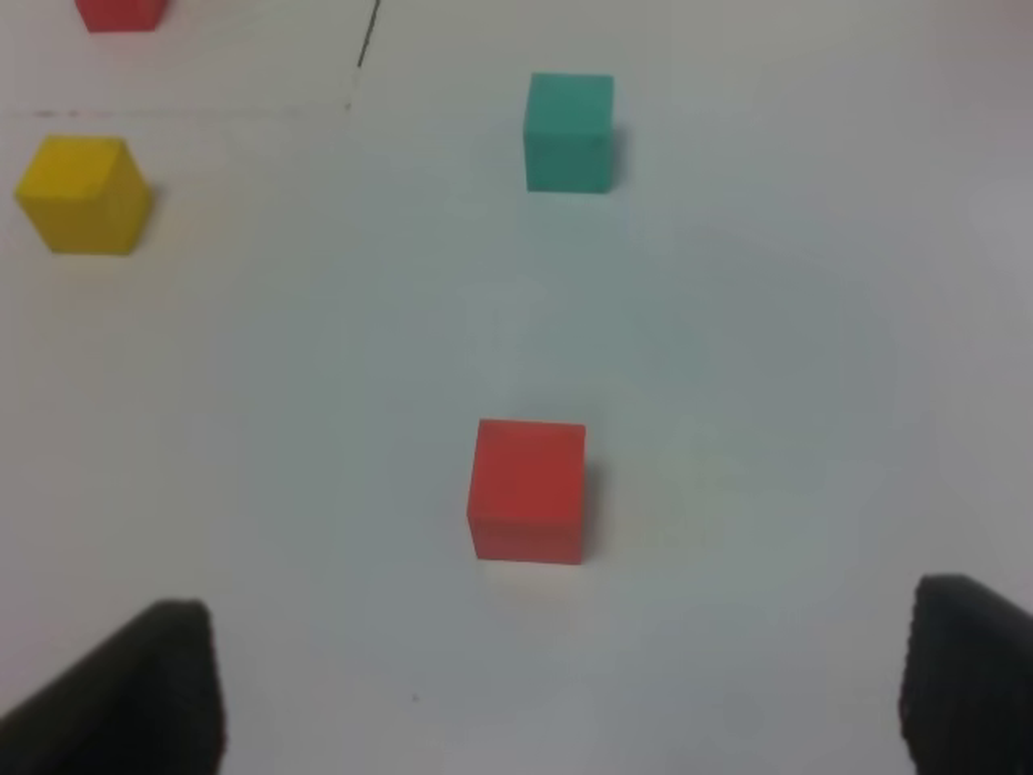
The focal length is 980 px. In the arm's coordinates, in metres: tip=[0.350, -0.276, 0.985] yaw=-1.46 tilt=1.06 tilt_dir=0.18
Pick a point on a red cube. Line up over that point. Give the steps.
Red cube: at (528, 488)
Spot straight below the gripper: below the picture
Error right in the picture ≈ -0.013 m
Error up in the picture ≈ 0.139 m
Picture right, in the arm's axes = (cos(yaw), sin(yaw)) = (cos(-1.46), sin(-1.46)) = (0.111, -0.994)
Picture up, in the arm's axes = (-sin(yaw), cos(yaw)) = (0.994, 0.111)
Move = error right · picture right + error up · picture up = -0.013 · (0.111, -0.994) + 0.139 · (0.994, 0.111) = (0.137, 0.028) m
Goal = tip + move = (0.350, -0.276) + (0.137, 0.028) = (0.487, -0.248) m
Length of the move = √(0.137² + 0.028²) = 0.140 m
Lined up before moving (within 0.02 m)? 0.140 ≥ 0.02, so no
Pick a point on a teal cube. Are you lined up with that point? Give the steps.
Teal cube: at (570, 133)
Spot straight below the gripper: below the picture
Error right in the picture ≈ 0.012 m
Error up in the picture ≈ 0.325 m
Picture right, in the arm's axes = (cos(yaw), sin(yaw)) = (cos(-1.46), sin(-1.46)) = (0.111, -0.994)
Picture up, in the arm's axes = (-sin(yaw), cos(yaw)) = (0.994, 0.111)
Move = error right · picture right + error up · picture up = 0.012 · (0.111, -0.994) + 0.325 · (0.994, 0.111) = (0.324, 0.024) m
Goal = tip + move = (0.350, -0.276) + (0.324, 0.024) = (0.674, -0.252) m
Length of the move = √(0.324² + 0.024²) = 0.325 m
Lined up (within 0.02 m)? 0.325 ≥ 0.02, so no
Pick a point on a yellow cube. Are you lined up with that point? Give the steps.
Yellow cube: at (79, 194)
Spot straight below the gripper: below the picture
Error right in the picture ≈ -0.211 m
Error up in the picture ≈ 0.297 m
Picture right, in the arm's axes = (cos(yaw), sin(yaw)) = (cos(-1.46), sin(-1.46)) = (0.111, -0.994)
Picture up, in the arm's axes = (-sin(yaw), cos(yaw)) = (0.994, 0.111)
Move = error right · picture right + error up · picture up = -0.211 · (0.111, -0.994) + 0.297 · (0.994, 0.111) = (0.272, 0.243) m
Goal = tip + move = (0.350, -0.276) + (0.272, 0.243) = (0.622, -0.033) m
Length of the move = √(0.272² + 0.243²) = 0.365 m
Lined up (within 0.02 m)? 0.365 ≥ 0.02, so no
